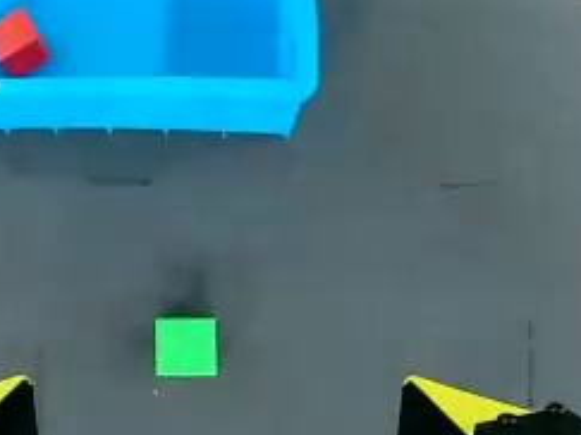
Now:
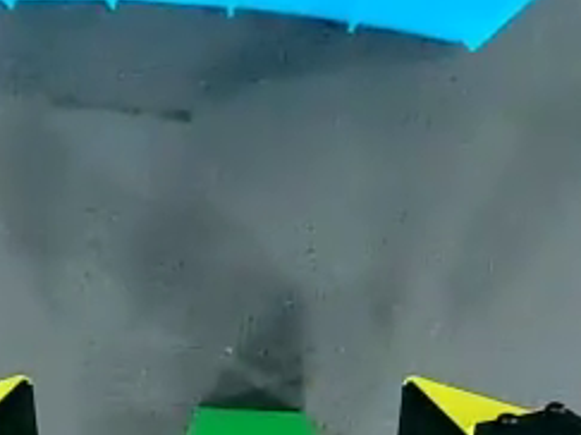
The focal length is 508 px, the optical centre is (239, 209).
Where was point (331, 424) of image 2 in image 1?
[227, 323]
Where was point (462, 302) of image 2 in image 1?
[287, 260]
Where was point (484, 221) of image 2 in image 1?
[295, 220]
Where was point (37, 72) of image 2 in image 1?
[75, 166]
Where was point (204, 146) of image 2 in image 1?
[158, 197]
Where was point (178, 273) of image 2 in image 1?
[150, 255]
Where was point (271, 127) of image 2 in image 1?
[188, 186]
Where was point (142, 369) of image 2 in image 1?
[136, 302]
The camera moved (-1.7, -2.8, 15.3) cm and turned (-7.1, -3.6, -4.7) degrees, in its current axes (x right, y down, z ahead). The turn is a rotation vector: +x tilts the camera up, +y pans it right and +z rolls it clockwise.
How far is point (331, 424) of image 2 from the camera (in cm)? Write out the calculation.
Same point in image 1: (227, 323)
Lens distortion: too large to triangulate
Depth by eye ~ 12.3 cm
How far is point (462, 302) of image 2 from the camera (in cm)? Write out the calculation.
Same point in image 1: (287, 260)
Lens distortion: too large to triangulate
Depth by eye ~ 12.5 cm
